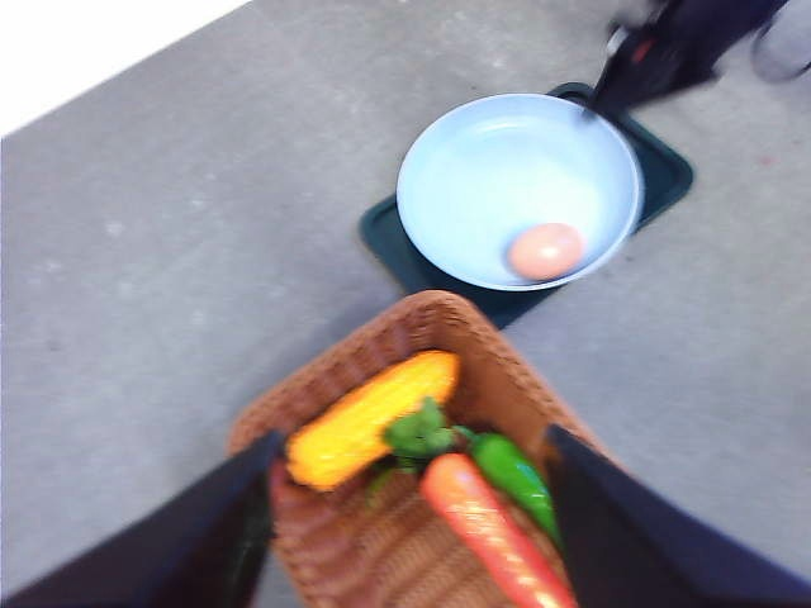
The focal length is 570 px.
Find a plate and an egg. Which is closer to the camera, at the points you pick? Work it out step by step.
Plate: at (494, 164), depth ≈ 54.5 cm
Egg: at (545, 252), depth ≈ 47.1 cm
Depths: 47.1 < 54.5
Answer: egg
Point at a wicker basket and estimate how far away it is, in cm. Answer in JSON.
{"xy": [379, 342], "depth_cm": 41.8}
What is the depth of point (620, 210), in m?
0.49
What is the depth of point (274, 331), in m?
0.49
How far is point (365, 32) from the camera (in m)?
0.66
